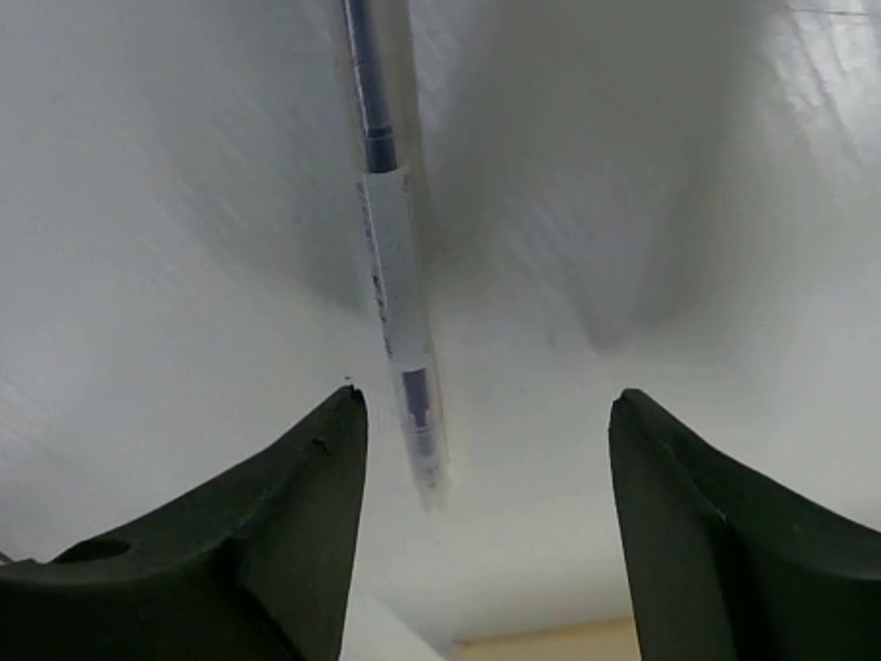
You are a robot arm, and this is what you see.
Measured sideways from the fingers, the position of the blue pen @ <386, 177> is 1.9 cm left.
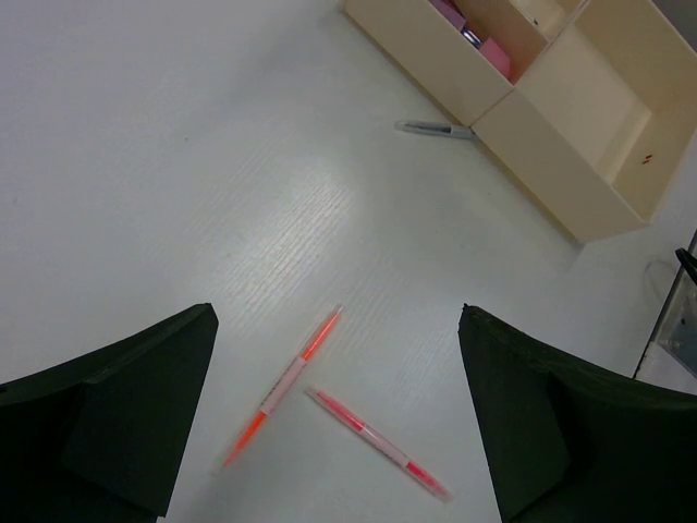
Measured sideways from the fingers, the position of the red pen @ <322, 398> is 1.6 cm left.
